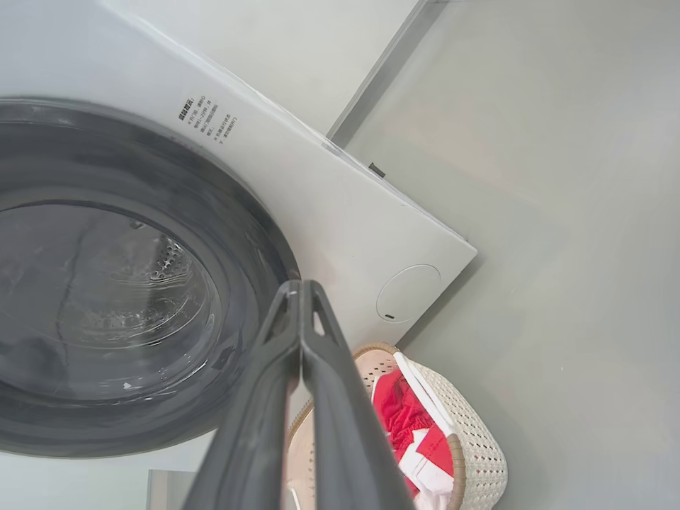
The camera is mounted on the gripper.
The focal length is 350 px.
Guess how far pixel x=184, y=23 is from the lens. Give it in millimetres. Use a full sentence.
The range from the camera to pixel x=184, y=23 is 765 millimetres.
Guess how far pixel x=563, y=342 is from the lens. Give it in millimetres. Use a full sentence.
The range from the camera to pixel x=563, y=342 is 432 millimetres.
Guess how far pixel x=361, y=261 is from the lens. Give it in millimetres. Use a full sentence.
The range from the camera to pixel x=361, y=261 is 481 millimetres.
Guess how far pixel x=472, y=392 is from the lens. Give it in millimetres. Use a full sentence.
The range from the camera to pixel x=472, y=392 is 490 millimetres.
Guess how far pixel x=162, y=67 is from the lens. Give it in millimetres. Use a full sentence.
The range from the camera to pixel x=162, y=67 is 305 millimetres.
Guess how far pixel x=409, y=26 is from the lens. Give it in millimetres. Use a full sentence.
The range from the camera to pixel x=409, y=26 is 967 millimetres.
